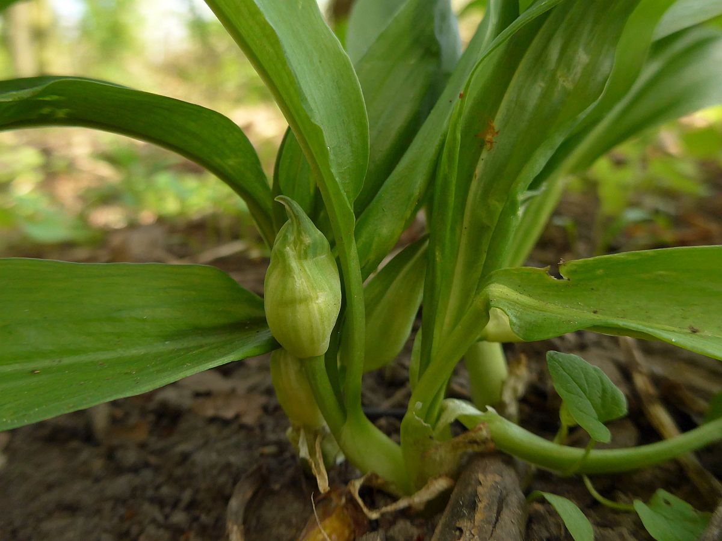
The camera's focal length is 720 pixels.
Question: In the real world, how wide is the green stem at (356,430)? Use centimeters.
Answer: Approximately 0.7 centimetres

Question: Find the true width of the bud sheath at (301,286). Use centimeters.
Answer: Approximately 1.1 centimetres

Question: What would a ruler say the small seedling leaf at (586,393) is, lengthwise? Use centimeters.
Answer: Approximately 1.7 centimetres

